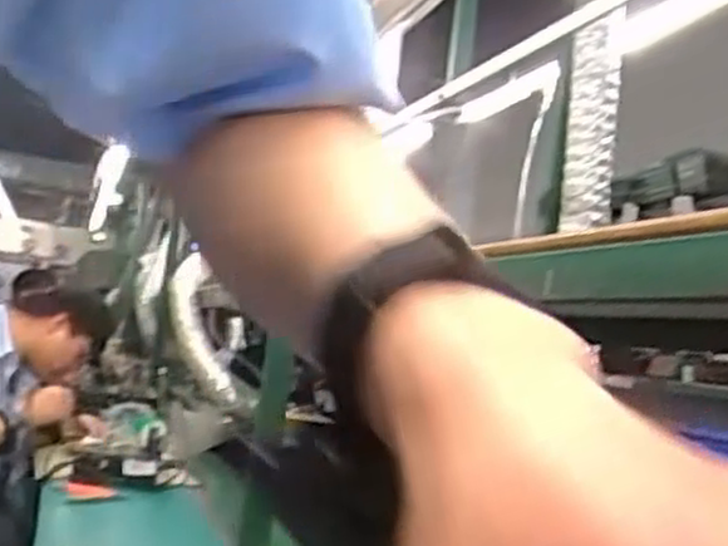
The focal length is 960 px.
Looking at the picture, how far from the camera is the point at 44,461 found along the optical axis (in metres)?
2.158

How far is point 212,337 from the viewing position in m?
2.564

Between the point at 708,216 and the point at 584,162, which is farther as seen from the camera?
the point at 584,162

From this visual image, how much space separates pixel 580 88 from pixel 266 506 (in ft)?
2.929

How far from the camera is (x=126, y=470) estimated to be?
6.886 ft

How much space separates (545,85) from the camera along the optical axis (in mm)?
2410

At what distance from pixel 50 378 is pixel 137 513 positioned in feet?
2.279

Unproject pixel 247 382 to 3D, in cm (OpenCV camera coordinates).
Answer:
(-30.0, 28.2, 248.3)

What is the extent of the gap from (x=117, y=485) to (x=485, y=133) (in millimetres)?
1358

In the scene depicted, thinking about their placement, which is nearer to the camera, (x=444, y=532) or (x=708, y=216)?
(x=444, y=532)

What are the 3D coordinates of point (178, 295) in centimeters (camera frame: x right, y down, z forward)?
(-53.2, 6.5, 276.3)

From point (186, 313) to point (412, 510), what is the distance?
2556 mm

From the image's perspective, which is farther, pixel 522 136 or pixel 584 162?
pixel 522 136

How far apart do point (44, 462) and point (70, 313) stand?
0.496 m

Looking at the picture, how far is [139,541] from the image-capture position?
1828 mm

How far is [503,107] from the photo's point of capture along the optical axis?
8.386ft

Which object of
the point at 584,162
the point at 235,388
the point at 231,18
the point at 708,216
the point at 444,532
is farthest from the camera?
the point at 235,388

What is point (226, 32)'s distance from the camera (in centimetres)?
33.5

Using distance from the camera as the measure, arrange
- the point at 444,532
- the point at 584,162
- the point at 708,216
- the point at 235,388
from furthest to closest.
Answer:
the point at 235,388 → the point at 584,162 → the point at 708,216 → the point at 444,532

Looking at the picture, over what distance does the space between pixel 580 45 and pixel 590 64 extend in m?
0.042

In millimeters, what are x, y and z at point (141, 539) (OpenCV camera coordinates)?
(-429, 512, 1844)

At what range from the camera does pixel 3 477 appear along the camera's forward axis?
239.2cm

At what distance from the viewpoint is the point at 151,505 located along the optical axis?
1958 mm
